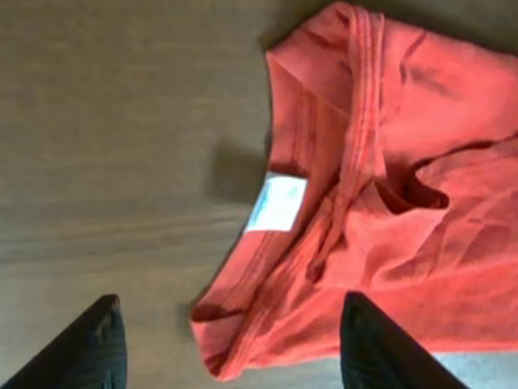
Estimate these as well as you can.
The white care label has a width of 25 mm.
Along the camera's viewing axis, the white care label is 289 mm out.
